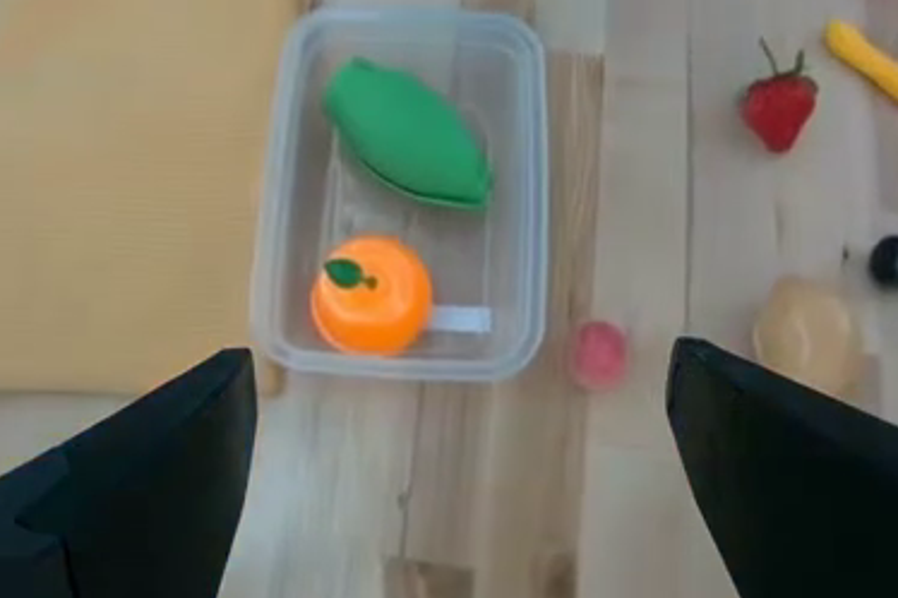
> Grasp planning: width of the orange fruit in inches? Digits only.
2.0
